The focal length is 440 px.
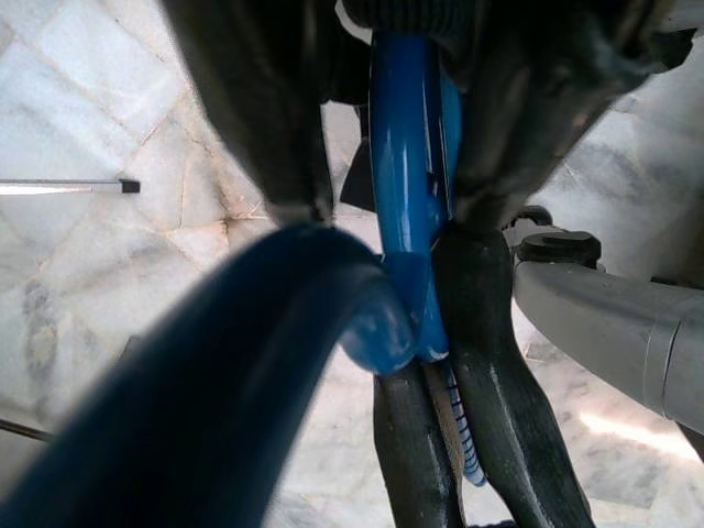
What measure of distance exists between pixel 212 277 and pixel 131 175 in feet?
2.98

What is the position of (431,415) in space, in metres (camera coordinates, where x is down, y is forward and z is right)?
(0.029, 0.089, 0.016)

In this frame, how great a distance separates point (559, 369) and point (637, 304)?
618 mm

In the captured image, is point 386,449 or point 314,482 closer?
point 386,449

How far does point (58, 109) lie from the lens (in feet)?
2.72

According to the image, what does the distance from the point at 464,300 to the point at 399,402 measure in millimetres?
24

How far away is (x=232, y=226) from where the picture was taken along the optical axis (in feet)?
2.84

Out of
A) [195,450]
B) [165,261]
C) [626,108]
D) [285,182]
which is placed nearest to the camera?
[195,450]

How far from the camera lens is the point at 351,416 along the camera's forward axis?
0.98 meters

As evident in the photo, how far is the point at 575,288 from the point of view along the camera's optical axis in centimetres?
37.2

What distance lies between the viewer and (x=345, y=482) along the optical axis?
3.400 ft

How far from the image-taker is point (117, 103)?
0.82 m

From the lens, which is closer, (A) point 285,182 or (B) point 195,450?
(B) point 195,450

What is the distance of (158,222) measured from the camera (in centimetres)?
87.6

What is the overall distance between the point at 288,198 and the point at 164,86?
0.86 metres

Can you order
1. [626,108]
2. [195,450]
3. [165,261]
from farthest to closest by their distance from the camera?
1. [165,261]
2. [626,108]
3. [195,450]

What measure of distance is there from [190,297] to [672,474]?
1.20 meters

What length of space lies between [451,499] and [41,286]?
1104mm

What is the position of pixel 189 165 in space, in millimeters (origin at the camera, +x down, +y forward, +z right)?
(-203, 836, -314)

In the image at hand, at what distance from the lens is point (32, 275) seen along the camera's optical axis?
936 mm

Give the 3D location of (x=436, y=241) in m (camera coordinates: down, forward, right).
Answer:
(-0.006, 0.088, 0.016)

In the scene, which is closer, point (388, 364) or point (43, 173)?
point (388, 364)

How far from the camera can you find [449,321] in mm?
89
